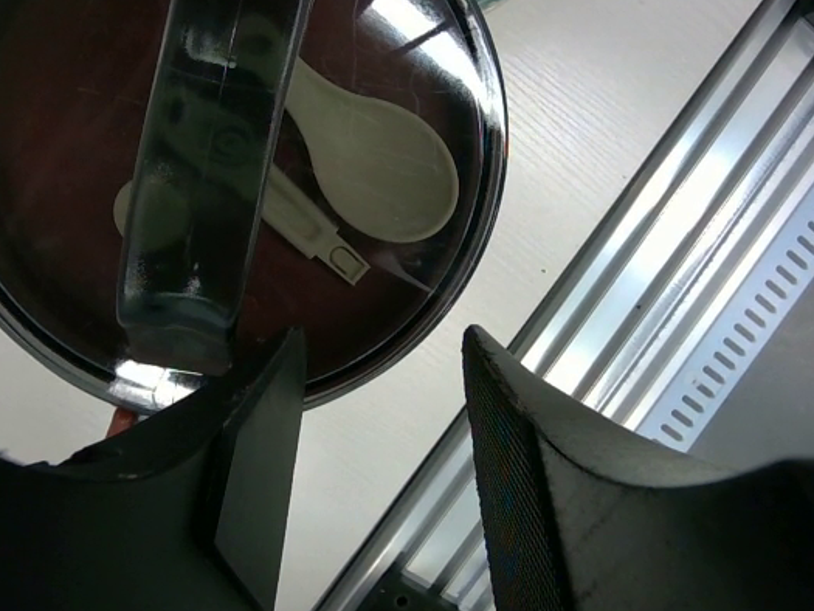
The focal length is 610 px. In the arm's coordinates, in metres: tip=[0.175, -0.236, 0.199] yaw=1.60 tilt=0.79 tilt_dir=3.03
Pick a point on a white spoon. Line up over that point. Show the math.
White spoon: at (383, 165)
Where the gripper would land: (371, 327)
Gap right in the picture ≈ 0.003 m
Gap up in the picture ≈ 0.044 m
Picture right, in the arm's axes = (cos(yaw), sin(yaw)) = (cos(1.60), sin(1.60)) = (-0.029, 1.000)
Picture up, in the arm's axes = (-sin(yaw), cos(yaw)) = (-1.000, -0.029)
Move = gap right × picture right + gap up × picture up = 0.003 × (-0.029, 1.000) + 0.044 × (-1.000, -0.029) = (-0.044, 0.002) m
Goal = tip + move = (0.175, -0.236) + (-0.044, 0.002) = (0.131, -0.234) m
Length of the move = √((-0.044)² + 0.002²) = 0.044 m
Lined up before the move (within 0.02 m)? 0.044 ≥ 0.02, so no
